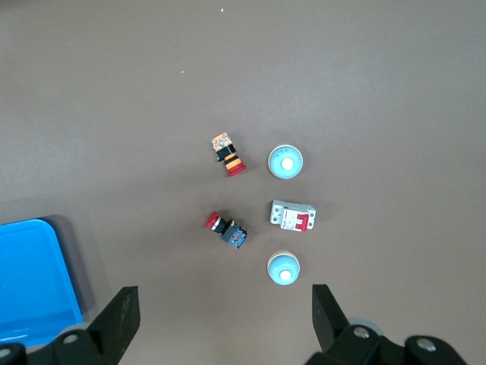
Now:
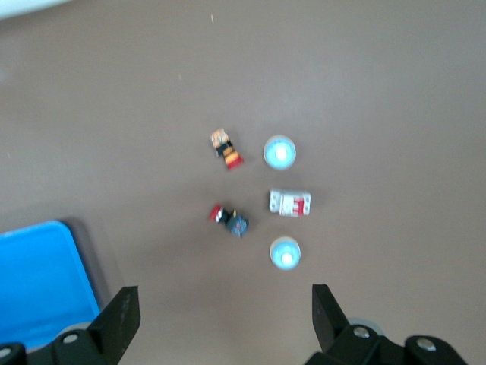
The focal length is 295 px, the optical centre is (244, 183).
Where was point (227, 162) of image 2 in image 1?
[228, 168]
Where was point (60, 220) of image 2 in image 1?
[44, 218]
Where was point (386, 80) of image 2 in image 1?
[406, 90]
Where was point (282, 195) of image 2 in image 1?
[286, 208]
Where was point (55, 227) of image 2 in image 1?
[39, 226]
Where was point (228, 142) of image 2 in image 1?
[231, 146]
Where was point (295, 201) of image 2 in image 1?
[299, 214]
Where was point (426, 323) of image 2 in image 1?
hidden
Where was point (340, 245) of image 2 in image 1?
[343, 263]
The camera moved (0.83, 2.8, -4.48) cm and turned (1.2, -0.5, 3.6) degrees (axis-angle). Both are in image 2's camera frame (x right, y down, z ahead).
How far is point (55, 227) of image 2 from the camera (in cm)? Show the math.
In image 1: (39, 226)
Lens distortion: small
Corrected for the turn = (39, 226) rotated by (-1.2, 0.5, -3.6) degrees = (45, 245)
Parallax in y = 245 - 227 = 18 px
Pixels from centre = 245 - 183 = 62 px
Depth = (focal length × move down - pixels from centre × move ahead) / parallax = (295 × 2.8 - 62 × (-4.48)) / 18 = (826 - (-277.76)) / 18 = 1103.76 / 18 = 61.3 cm
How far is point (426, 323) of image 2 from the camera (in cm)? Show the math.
In image 1: hidden, so can't triangulate
Depth ≈ 64.9 cm
